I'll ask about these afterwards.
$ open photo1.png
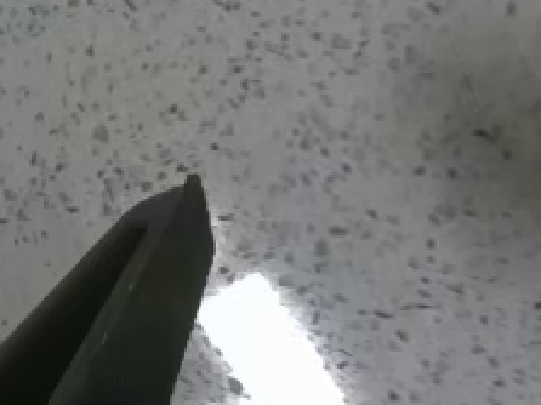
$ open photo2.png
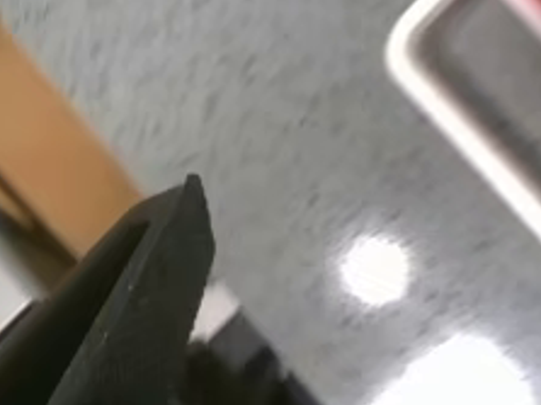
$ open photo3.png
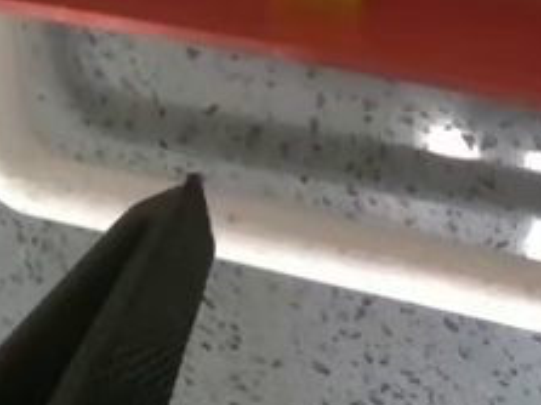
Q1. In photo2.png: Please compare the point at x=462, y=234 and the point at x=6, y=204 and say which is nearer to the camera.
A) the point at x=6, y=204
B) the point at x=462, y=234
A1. B

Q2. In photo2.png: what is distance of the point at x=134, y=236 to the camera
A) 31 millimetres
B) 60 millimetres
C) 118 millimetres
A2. C

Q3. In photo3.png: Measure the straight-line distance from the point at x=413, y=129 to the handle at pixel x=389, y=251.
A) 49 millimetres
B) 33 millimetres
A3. B

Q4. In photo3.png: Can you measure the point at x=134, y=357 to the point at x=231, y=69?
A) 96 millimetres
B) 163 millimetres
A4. A

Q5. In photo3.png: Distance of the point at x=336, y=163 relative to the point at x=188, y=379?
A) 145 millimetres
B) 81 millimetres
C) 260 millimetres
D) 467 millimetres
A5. B

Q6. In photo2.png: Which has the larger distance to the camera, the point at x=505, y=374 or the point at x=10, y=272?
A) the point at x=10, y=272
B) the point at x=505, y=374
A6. A

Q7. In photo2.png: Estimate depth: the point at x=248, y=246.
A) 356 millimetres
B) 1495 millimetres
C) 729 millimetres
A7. A

